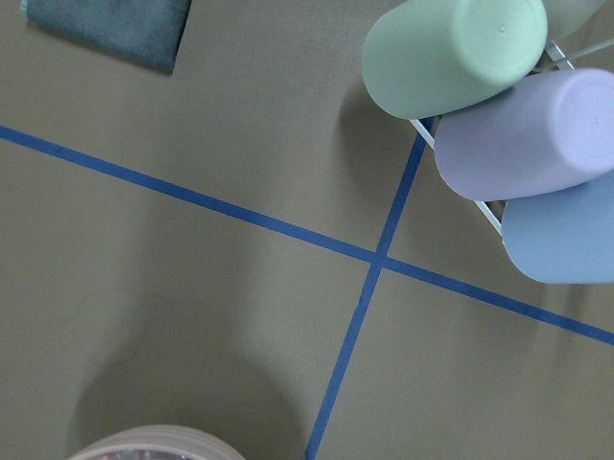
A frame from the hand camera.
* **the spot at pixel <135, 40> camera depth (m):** 0.357
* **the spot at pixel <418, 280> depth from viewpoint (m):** 0.378
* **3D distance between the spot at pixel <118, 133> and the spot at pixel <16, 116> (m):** 0.085
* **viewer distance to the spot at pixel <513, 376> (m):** 0.384
